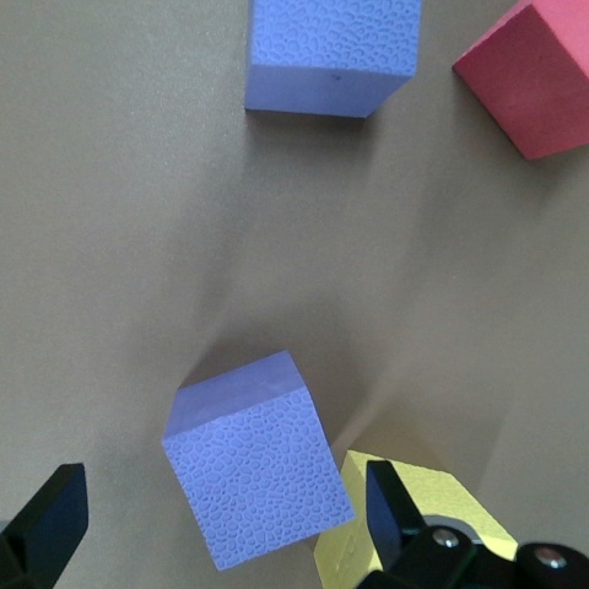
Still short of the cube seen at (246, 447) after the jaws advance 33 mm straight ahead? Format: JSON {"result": false}
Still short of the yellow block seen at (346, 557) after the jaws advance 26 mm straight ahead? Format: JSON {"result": true}
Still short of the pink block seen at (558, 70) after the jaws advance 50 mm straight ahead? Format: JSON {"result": false}
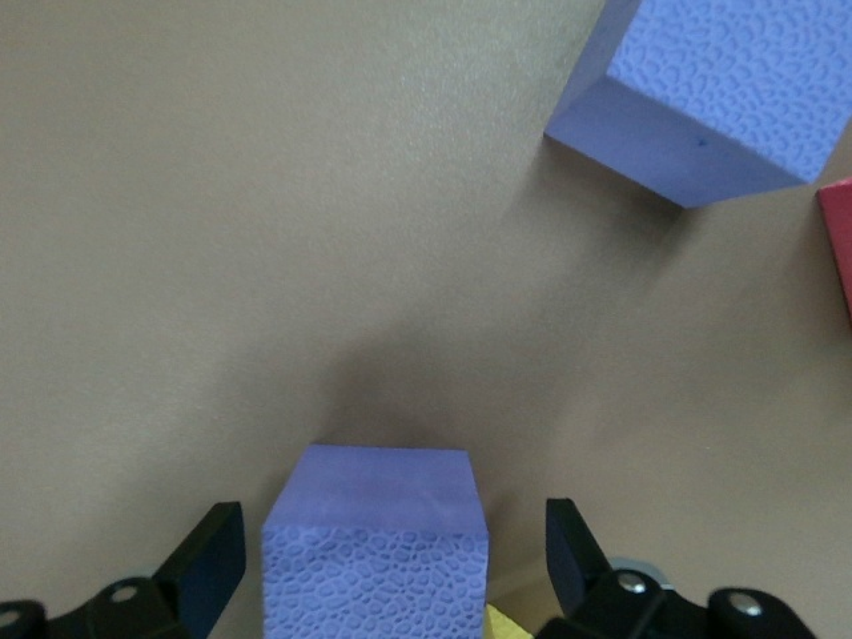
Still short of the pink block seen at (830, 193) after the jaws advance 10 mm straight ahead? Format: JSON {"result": true}
